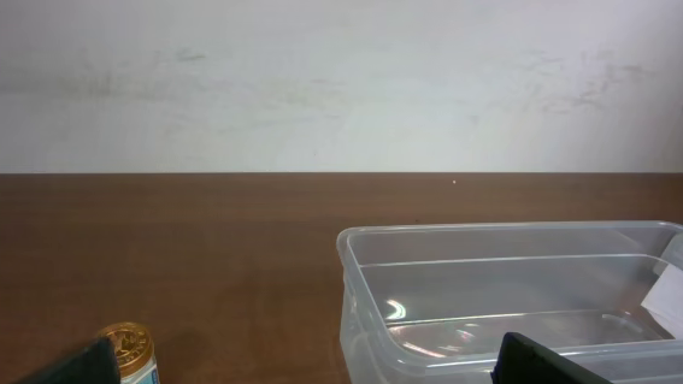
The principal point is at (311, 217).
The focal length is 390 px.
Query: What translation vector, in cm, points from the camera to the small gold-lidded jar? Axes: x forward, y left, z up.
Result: 24.9, 11.6, -7.6
